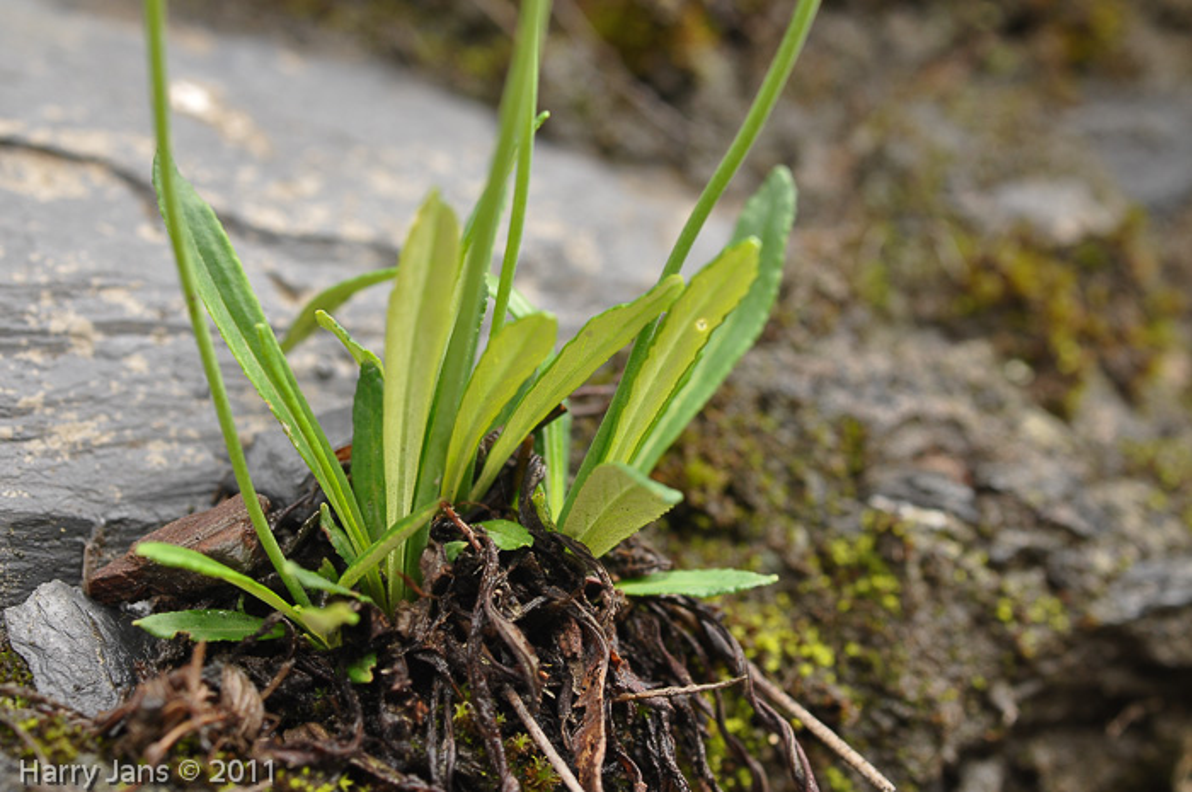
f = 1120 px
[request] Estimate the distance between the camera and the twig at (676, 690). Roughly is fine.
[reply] 0.15 meters
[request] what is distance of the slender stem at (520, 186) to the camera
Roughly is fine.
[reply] 0.15 meters
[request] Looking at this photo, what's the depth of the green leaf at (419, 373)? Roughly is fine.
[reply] 0.14 meters
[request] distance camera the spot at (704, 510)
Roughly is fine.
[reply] 0.21 meters
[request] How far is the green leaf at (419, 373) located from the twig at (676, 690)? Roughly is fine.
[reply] 0.06 meters
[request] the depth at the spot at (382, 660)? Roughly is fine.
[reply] 0.15 meters
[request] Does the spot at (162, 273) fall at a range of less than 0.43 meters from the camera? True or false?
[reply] true
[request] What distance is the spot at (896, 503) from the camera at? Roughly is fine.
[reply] 0.22 meters
